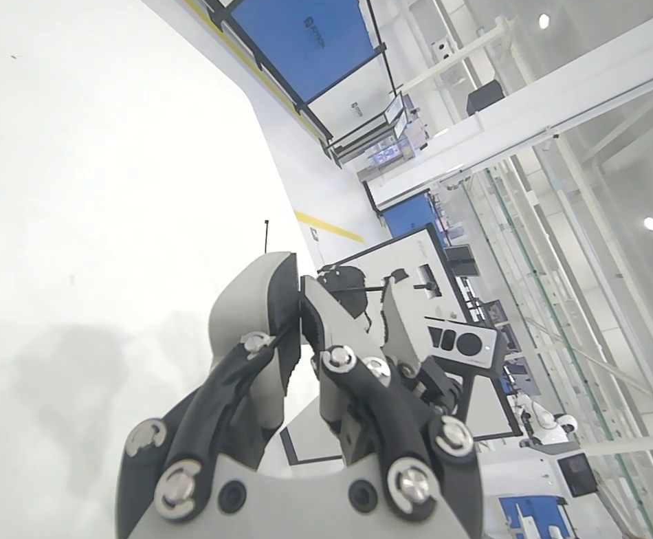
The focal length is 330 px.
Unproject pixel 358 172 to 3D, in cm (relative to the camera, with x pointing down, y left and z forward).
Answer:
(-122.8, -39.7, 405.8)

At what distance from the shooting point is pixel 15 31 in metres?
0.217

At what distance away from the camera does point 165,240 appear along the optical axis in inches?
11.14

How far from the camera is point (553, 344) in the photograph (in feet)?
14.046

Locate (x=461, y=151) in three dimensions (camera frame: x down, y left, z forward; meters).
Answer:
(-1.140, -1.296, 3.194)

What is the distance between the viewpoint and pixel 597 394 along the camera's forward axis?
4030 millimetres

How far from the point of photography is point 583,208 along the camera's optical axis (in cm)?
378.3

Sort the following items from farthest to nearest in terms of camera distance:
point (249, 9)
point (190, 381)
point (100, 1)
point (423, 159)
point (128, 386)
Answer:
1. point (423, 159)
2. point (249, 9)
3. point (100, 1)
4. point (190, 381)
5. point (128, 386)

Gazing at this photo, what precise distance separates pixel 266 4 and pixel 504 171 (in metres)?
3.533

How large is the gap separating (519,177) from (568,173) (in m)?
0.524

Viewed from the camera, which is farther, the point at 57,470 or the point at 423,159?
the point at 423,159

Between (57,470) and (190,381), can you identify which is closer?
(57,470)

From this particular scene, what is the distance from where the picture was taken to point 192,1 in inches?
72.12

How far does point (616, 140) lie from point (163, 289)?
4464mm

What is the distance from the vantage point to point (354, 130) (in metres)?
3.365

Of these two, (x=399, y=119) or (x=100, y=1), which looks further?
(x=399, y=119)

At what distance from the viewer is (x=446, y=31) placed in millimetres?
3950

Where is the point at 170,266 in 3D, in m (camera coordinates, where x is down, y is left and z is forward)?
(-0.003, 0.144, 0.276)

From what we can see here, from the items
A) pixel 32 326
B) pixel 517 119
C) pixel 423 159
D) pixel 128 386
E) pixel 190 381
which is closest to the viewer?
pixel 32 326

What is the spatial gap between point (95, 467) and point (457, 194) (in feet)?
15.723

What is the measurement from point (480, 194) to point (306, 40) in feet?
10.042

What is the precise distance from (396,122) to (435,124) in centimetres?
130.2

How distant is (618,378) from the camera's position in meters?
3.775
